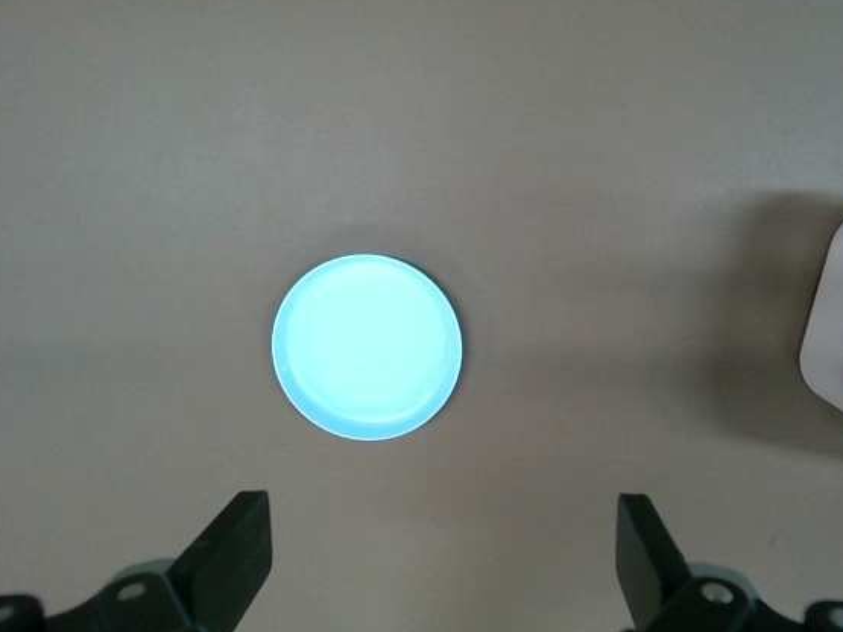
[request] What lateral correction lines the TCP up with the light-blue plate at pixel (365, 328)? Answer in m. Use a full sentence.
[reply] Centering the tool tip on the light-blue plate at pixel (365, 328) calls for a sideways translation of 0.105 m left.
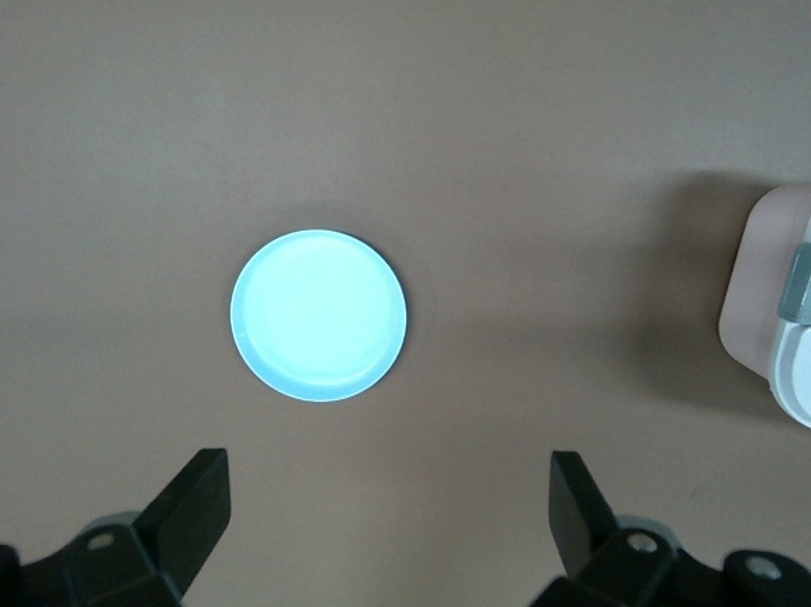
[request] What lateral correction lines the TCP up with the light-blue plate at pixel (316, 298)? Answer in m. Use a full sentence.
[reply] Centering the tool tip on the light-blue plate at pixel (316, 298) calls for a sideways translation of 0.105 m left.
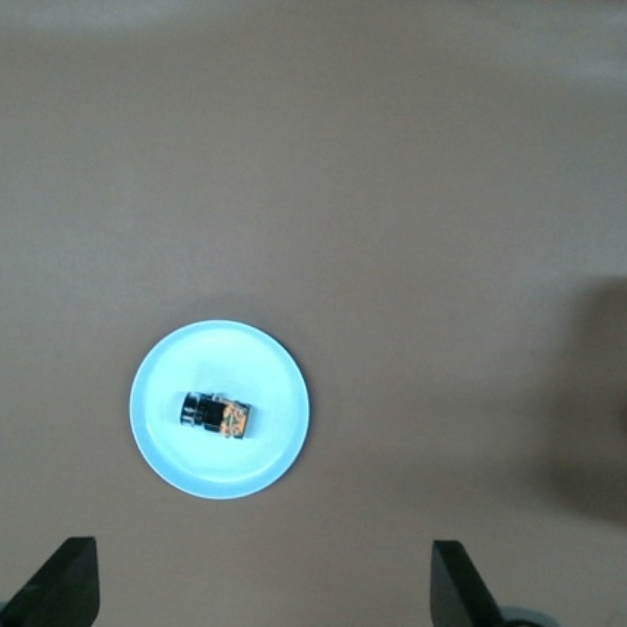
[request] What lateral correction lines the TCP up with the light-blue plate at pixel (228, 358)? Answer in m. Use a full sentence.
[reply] Centering the tool tip on the light-blue plate at pixel (228, 358) calls for a sideways translation of 0.065 m left.
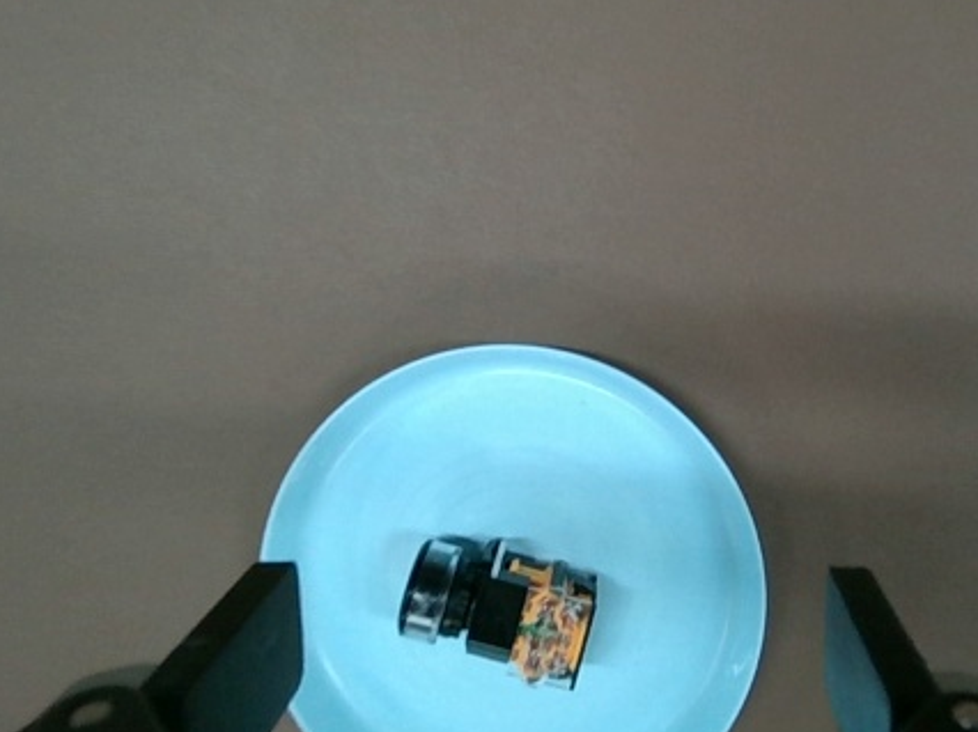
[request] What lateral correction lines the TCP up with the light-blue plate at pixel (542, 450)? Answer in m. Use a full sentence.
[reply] Centering the tool tip on the light-blue plate at pixel (542, 450) calls for a sideways translation of 0.018 m left.
